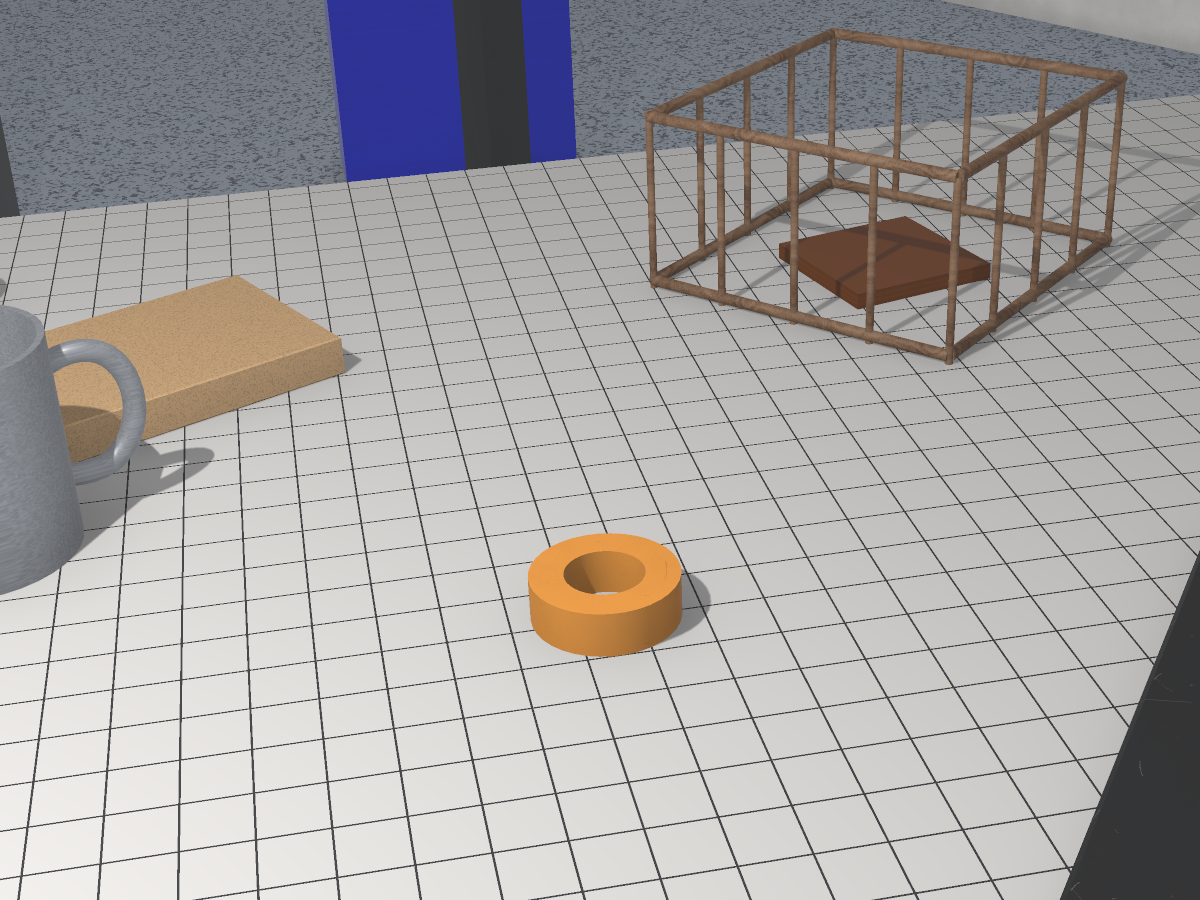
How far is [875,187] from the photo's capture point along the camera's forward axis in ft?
2.942

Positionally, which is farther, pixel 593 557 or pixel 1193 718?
pixel 593 557

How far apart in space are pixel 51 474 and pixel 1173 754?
450 millimetres

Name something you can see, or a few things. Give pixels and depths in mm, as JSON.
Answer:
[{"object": "mug", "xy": [41, 447], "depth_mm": 750}, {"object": "box", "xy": [191, 360], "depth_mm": 904}]

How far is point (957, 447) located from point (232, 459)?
0.332 metres

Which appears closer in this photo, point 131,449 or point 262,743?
point 262,743

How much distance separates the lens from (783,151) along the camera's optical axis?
3.948 ft

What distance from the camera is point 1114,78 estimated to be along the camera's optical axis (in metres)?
0.983

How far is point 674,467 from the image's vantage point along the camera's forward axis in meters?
0.829

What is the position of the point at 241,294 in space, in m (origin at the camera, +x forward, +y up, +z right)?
(0.975, 0.082, -0.189)

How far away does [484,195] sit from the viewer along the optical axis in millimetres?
1153

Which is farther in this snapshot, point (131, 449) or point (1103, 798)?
point (131, 449)

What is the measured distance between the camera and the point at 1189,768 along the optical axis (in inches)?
23.88

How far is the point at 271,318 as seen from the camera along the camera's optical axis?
3.102 feet

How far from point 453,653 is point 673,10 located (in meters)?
3.379

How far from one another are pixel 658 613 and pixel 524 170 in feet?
1.815

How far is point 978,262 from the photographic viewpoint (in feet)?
3.287

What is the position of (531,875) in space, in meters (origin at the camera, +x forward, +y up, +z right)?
(0.592, -0.136, -0.022)
